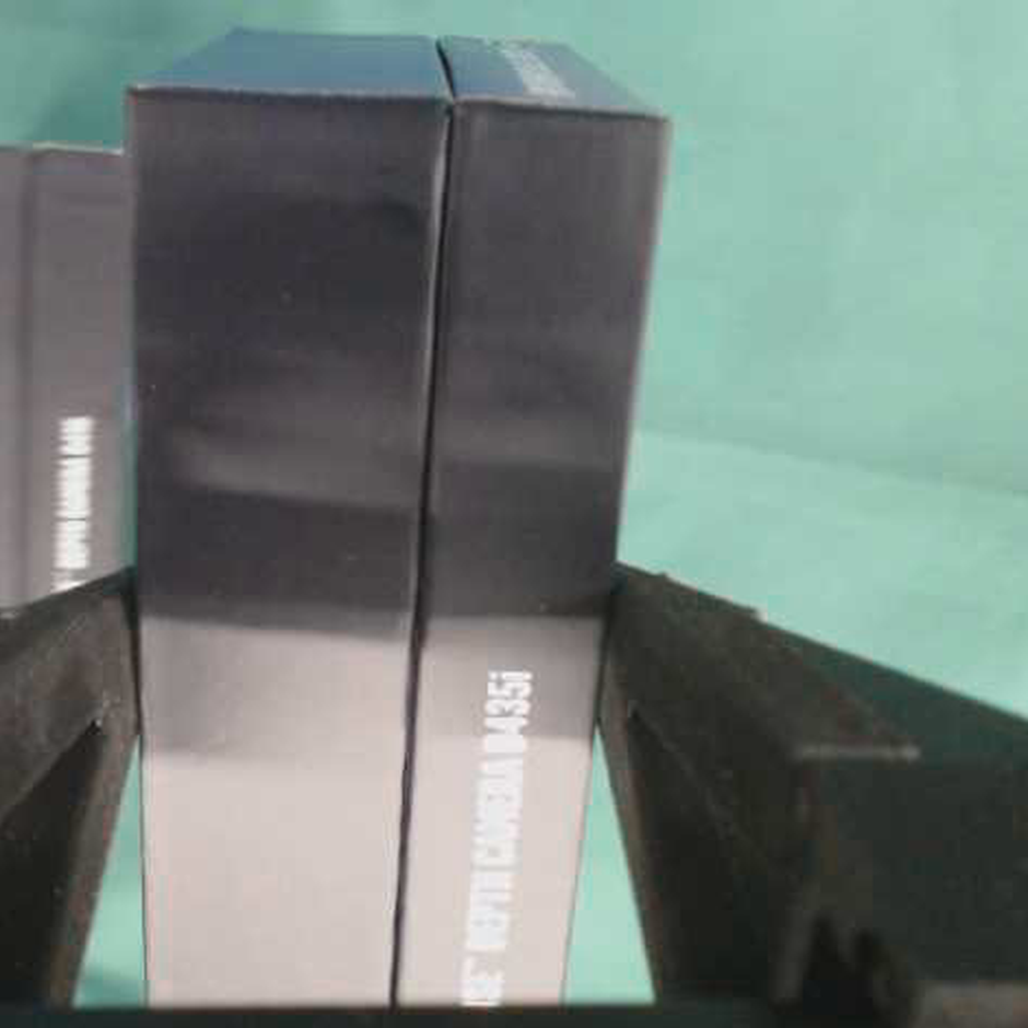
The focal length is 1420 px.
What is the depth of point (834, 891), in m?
0.093
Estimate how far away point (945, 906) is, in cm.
7.9
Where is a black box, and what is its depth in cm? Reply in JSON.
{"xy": [386, 436], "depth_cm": 14.4}
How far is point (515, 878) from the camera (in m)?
0.160
